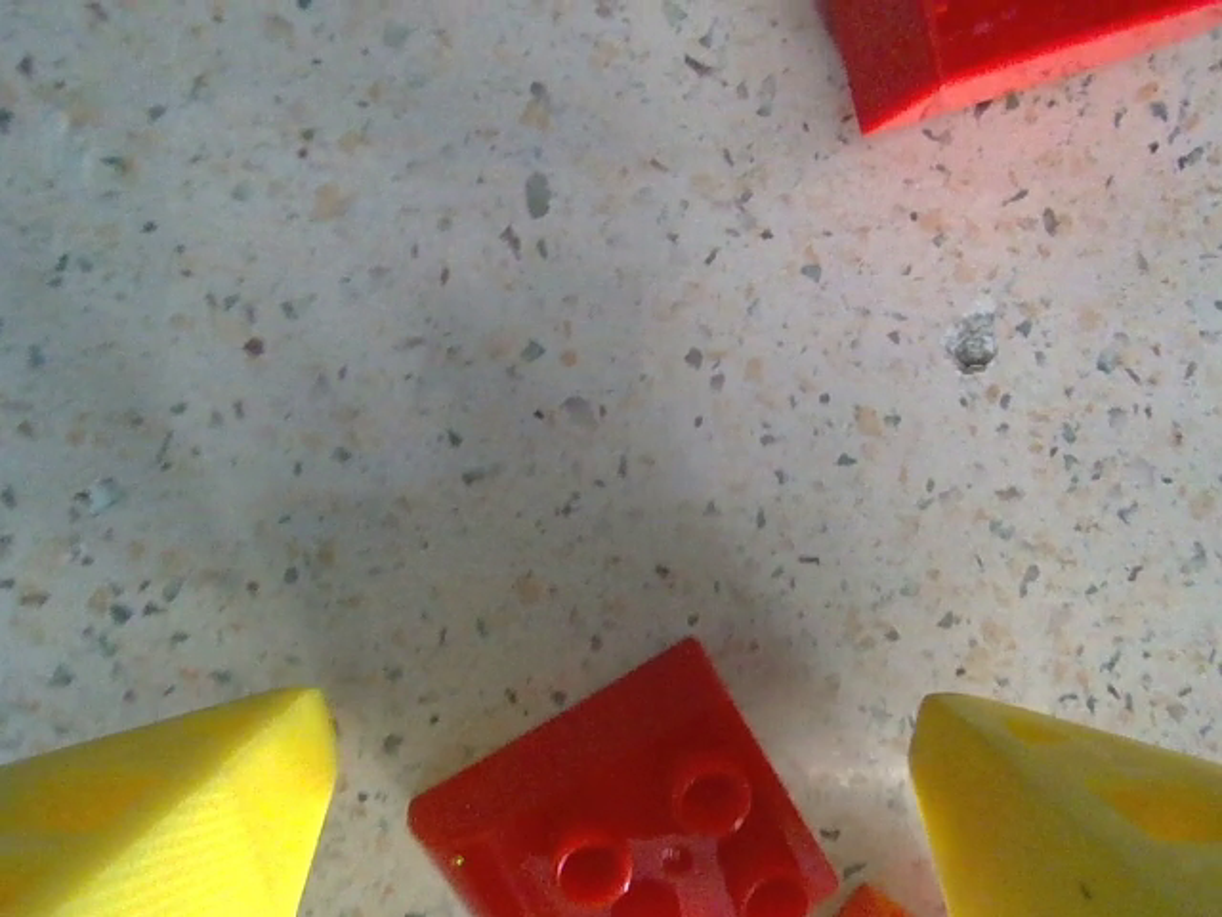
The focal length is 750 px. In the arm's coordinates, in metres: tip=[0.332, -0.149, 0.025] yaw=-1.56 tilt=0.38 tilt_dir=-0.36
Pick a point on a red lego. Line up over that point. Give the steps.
Red lego: pixel (631, 803)
Spot straight below the gripper: (609, 691)
Error right in the image ≈ 0.003 m
Error up in the image ≈ -0.013 m
Image right, in the arm's axes = (cos(yaw), sin(yaw)) = (cos(-1.56), sin(-1.56)) = (0.011, -1.000)
Image up, in the arm's axes = (-sin(yaw), cos(yaw)) = (1.000, 0.011)
Move = error right * image right + error up * image up = 0.003 * (0.011, -1.000) + (-0.013) * (1.000, 0.011) = (-0.013, -0.003) m
Goal = tip + move = (0.332, -0.149) + (-0.013, -0.003) = (0.319, -0.152) m
Distance to move = sqrt((-0.013)^2 + (-0.003)^2) = 0.013 m
Lined up to begin with (within 0.02 m)? 0.013 < 0.02, so yes
